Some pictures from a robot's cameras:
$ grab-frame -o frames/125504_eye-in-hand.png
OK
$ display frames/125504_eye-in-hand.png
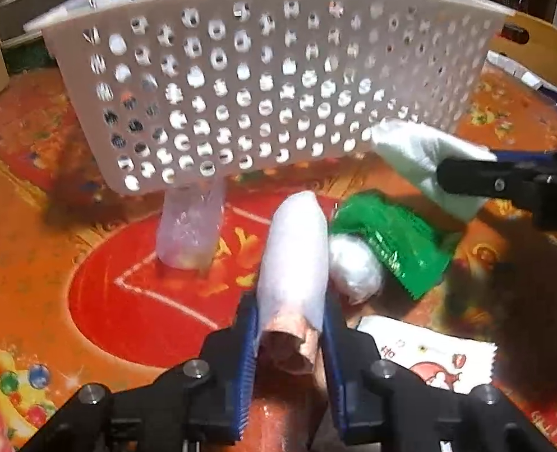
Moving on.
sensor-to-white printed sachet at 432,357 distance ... 127 mm
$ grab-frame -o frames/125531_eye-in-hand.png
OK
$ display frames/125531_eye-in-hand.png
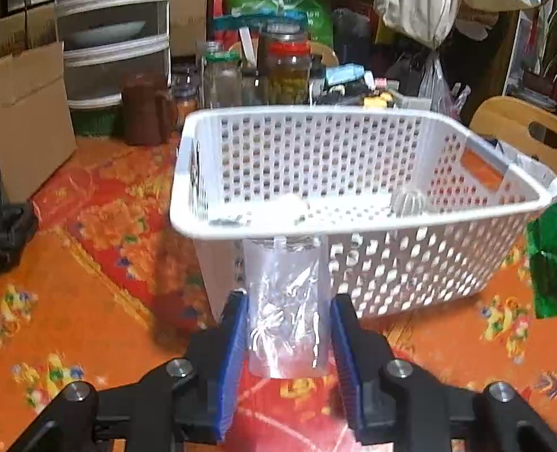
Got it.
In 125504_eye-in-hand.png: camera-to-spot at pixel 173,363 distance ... 138 mm
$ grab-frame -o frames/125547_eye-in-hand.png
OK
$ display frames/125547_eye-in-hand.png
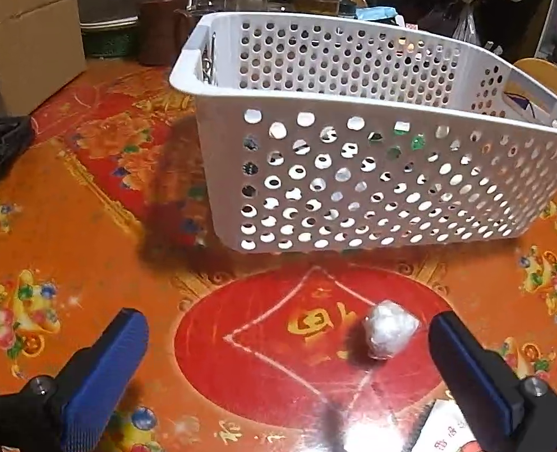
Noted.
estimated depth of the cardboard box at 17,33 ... 286 mm
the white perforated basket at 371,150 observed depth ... 159 mm
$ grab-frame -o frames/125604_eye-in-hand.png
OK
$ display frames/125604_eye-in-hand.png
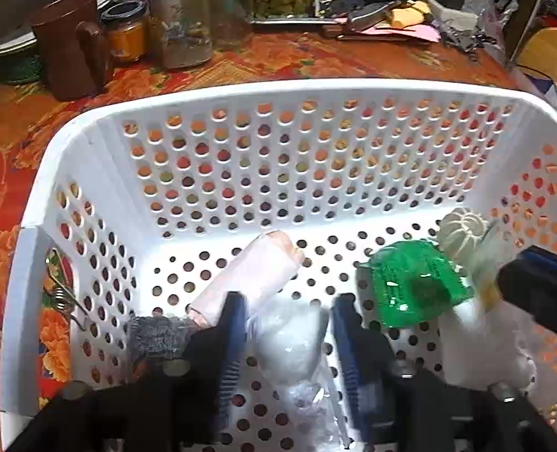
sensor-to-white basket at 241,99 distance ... 160 mm
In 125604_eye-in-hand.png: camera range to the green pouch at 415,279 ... 206 mm
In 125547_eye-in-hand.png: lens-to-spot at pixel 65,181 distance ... 275 mm
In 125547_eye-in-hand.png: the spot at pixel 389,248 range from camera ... 249 mm
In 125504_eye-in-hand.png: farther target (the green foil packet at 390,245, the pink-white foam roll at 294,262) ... The green foil packet
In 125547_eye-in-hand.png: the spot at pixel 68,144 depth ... 320 mm
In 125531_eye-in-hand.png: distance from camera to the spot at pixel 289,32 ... 642 mm
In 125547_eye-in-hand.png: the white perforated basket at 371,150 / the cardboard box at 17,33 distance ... 442 mm
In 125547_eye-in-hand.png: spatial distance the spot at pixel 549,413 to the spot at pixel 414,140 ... 134 mm
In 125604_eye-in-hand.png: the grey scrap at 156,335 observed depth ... 170 mm
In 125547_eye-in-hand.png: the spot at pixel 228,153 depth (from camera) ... 160 mm
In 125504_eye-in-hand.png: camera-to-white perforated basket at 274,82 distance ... 164 mm
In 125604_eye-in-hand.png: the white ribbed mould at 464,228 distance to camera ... 218 mm
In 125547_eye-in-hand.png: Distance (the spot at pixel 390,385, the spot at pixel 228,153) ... 153 mm
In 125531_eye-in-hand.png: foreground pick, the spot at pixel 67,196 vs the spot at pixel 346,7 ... The spot at pixel 67,196
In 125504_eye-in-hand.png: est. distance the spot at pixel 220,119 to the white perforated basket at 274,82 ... 34 mm
